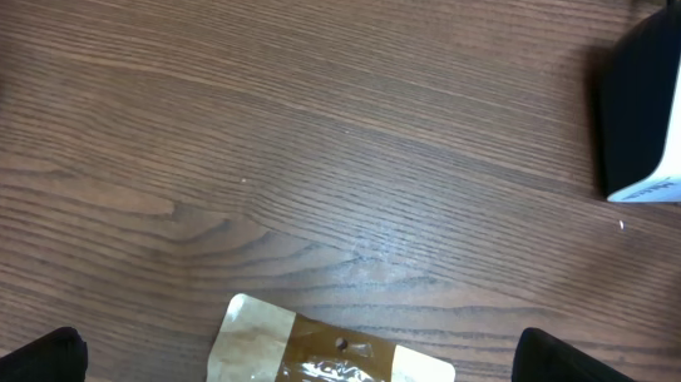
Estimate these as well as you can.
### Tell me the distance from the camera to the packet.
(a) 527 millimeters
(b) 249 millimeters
(b) 249 millimeters

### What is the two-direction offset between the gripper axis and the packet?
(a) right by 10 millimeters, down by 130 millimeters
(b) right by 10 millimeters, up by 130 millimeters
(a) right by 10 millimeters, down by 130 millimeters

